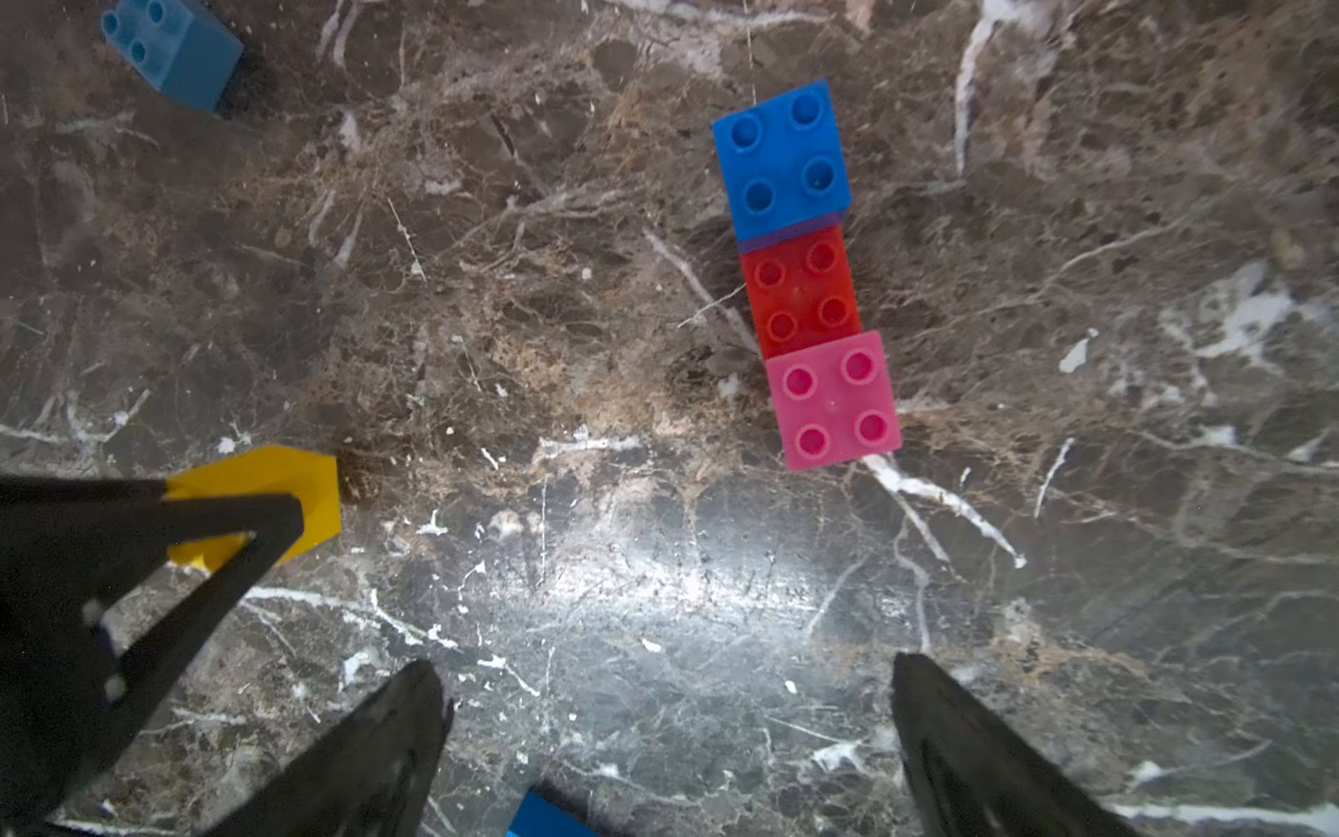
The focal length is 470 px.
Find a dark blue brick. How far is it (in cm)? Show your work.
Pixel: (778, 144)
Opposite edges: (725, 180), (842, 153)
Apparent size = √((842 − 725)² + (180 − 153)²) = 120 px
True size ≈ 3.2 cm
Distance = focal length × true size ÷ apparent size = 470 × 3.2 ÷ 120 = 12.5 cm
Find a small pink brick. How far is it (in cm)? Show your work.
Pixel: (830, 381)
Opposite edges: (821, 344), (847, 460)
Apparent size = √((847 − 821)² + (460 − 344)²) = 119 px
True size ≈ 3.2 cm
Distance = focal length × true size ÷ apparent size = 470 × 3.2 ÷ 119 = 12.6 cm
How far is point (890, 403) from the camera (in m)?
0.13
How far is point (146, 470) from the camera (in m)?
0.23
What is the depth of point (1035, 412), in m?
0.16
